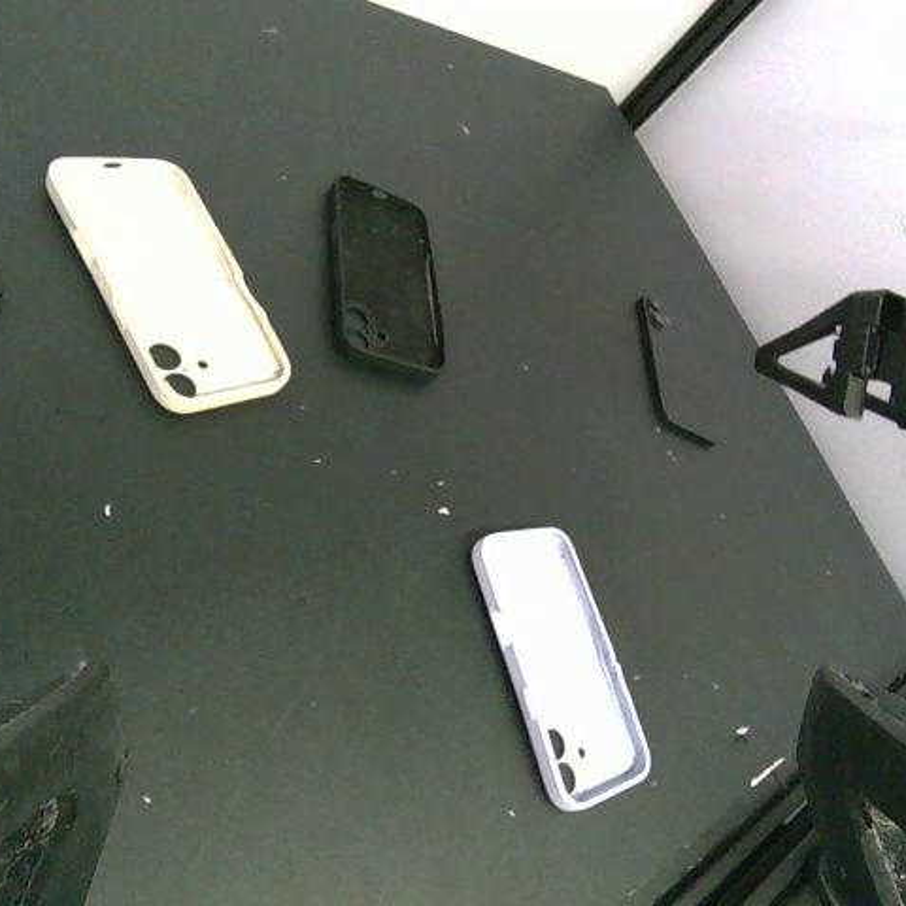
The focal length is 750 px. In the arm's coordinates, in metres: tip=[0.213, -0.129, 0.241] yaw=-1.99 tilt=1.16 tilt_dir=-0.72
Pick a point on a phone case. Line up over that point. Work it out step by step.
Phone case: at (204, 348)
Where the gripper would land: (83, 874)
Error right in the image ~ -0.010 m, after correcting for the viewing angle (in raw pixels, the point is right of the landing spot)
Error up in the image ~ 0.234 m
Image right, in the arm's axes = (cos(yaw), sin(yaw)) = (cos(-1.99), sin(-1.99)) = (-0.407, -0.913)
Image up, in the arm's axes = (-sin(yaw), cos(yaw)) = (0.913, -0.407)
Move = error right * image right + error up * image up = -0.010 * (-0.407, -0.913) + 0.234 * (0.913, -0.407) = (0.218, -0.086) m
Target = tip + move = (0.213, -0.129) + (0.218, -0.086) = (0.431, -0.215) m
Distance to move = sqrt(0.218**2 + (-0.086)**2) = 0.234 m
Lined up already (within 0.02 m)? 0.234 >= 0.02, so no
